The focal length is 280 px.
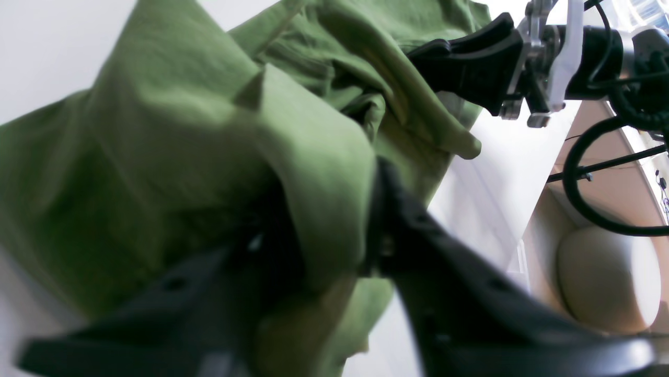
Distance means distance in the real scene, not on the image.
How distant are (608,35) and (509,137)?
13.4cm

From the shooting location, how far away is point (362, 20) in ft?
0.629

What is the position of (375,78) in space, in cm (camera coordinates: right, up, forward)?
(2.6, 8.2, 20.5)

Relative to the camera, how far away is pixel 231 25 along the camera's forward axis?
7.49 inches

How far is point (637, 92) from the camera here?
19.9 cm

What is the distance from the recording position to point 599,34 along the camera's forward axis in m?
0.198

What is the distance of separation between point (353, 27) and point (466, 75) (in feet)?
0.323

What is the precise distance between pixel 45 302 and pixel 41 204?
0.042m

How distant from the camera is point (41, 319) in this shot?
119mm

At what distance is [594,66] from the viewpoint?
202 millimetres

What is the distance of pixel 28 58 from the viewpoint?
13.9 cm

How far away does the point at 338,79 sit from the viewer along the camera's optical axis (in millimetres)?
201

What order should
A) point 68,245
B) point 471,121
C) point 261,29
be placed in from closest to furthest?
point 68,245, point 261,29, point 471,121

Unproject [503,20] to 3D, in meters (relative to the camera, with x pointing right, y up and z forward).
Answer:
(0.129, 0.135, 0.222)

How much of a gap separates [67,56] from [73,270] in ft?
0.374

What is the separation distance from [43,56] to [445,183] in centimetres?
28.3

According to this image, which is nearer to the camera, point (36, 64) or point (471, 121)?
point (36, 64)

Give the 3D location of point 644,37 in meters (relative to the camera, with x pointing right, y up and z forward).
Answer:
(0.219, 0.111, 0.199)

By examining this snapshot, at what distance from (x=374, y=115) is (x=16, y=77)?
7.73 inches

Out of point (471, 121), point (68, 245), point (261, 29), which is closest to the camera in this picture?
point (68, 245)

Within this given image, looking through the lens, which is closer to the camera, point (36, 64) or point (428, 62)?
point (36, 64)

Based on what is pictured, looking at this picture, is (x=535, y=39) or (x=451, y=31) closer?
(x=535, y=39)

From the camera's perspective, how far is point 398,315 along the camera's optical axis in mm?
213
